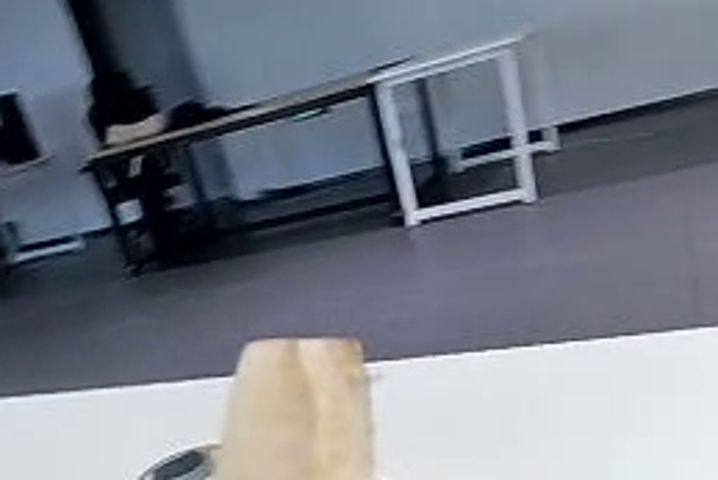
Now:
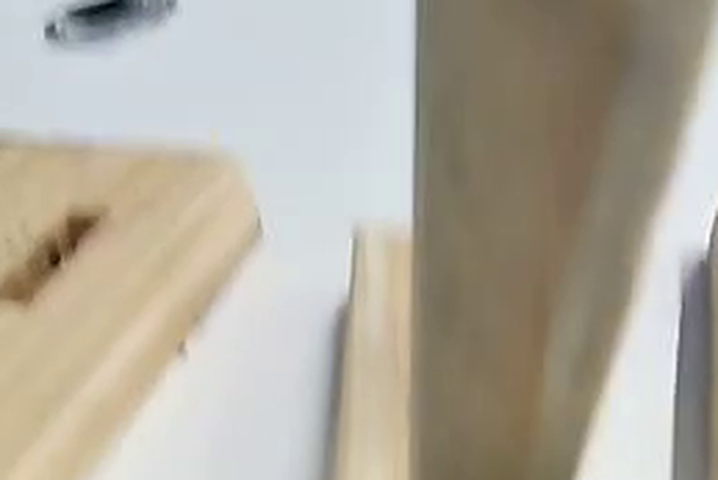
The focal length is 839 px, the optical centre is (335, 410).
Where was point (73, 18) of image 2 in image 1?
[158, 474]
